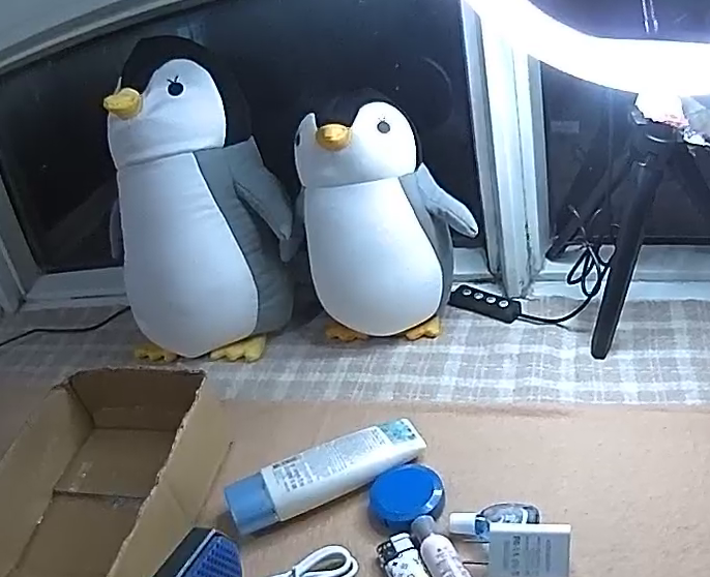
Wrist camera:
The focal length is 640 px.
Q: how about the spot at pixel column 541, row 413, is it farther than 300mm from the camera
A: Yes
Q: What's the distance to the spot at pixel column 430, row 535 from the camera position (millimeters)? Just the number.
A: 368
Q: What's the range from the camera to the spot at pixel column 331, row 520 (millimeters)? Just the number.
A: 416
Q: Straight-line distance, the spot at pixel column 31, row 276 to the spot at pixel column 266, row 59 (millimeters)? Just the number.
A: 503
Q: The spot at pixel column 31, row 276 or the spot at pixel column 266, row 59: which one is farther away from the camera?
A: spot at pixel column 31, row 276
